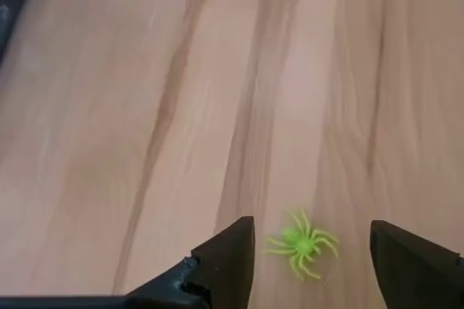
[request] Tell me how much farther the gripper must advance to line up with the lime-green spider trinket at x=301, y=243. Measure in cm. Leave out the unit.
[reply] 2.2
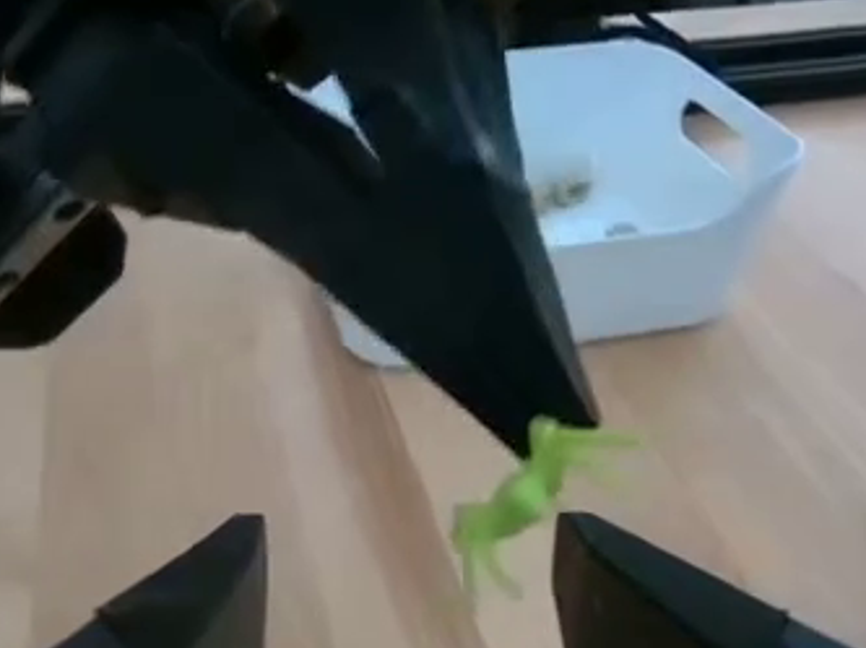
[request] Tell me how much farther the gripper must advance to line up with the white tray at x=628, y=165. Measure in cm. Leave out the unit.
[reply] 36.3
